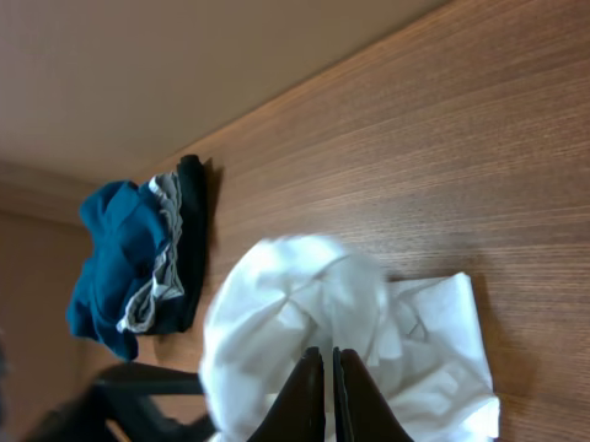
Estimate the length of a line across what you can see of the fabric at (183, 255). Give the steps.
Actual size ≈ 25.5 cm
Edge pixels: (167, 333), (202, 165)
Apparent size = √((202 − 167)² + (333 − 165)²) = 172 px
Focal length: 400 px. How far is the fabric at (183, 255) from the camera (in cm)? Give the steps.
Distance from the camera = focal length × actual size ÷ apparent size = 400 × 25.5 ÷ 172 = 59.3 cm
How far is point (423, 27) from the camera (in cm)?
38.1
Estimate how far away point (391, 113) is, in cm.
38.7
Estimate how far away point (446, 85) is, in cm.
34.9
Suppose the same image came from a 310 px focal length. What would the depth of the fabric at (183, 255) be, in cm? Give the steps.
Distance from the camera = focal length × actual size ÷ apparent size = 310 × 25.5 ÷ 172 = 46.0 cm
